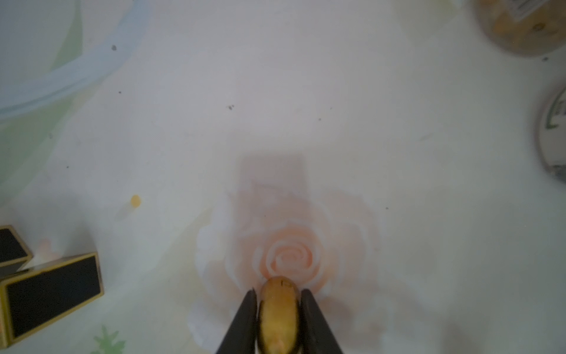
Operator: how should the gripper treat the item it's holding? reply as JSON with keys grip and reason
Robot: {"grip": "gentle but steady", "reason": "it is small and rounded, so it could slip out"}
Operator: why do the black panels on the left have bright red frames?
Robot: The frames aren't red, they're a yellowish wood colour.
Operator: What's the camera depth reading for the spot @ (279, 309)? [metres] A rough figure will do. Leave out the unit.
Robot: 0.08
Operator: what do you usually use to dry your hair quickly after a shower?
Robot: a hair dryer
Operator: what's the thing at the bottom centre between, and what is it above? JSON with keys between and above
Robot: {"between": "the two dark gripper fingers", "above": "a printed pink flower"}
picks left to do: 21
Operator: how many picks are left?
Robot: 21 picks
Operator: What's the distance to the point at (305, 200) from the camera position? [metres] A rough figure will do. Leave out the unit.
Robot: 0.10
